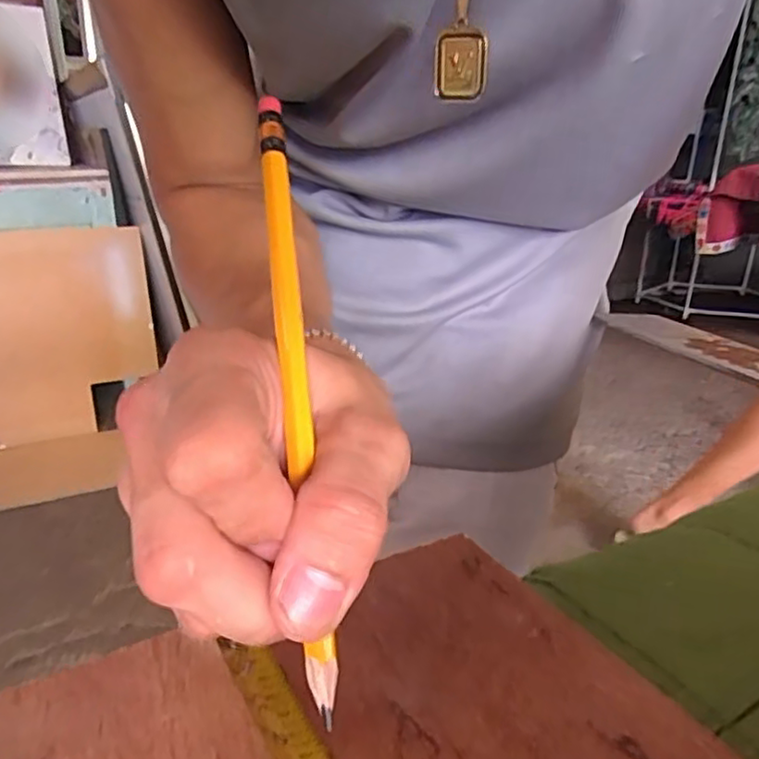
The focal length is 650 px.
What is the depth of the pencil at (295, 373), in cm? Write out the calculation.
Opposite edges: (267, 97), (327, 730)
Actual size parallel to the image plane ~ 16.1 cm
Size in pixels = sqrt((327 - 267)**2 + (730 - 97)**2) = 636 px
Distance = focal length * actual size / size in pixels = 650 * 16.1 / 636 = 16.5 cm
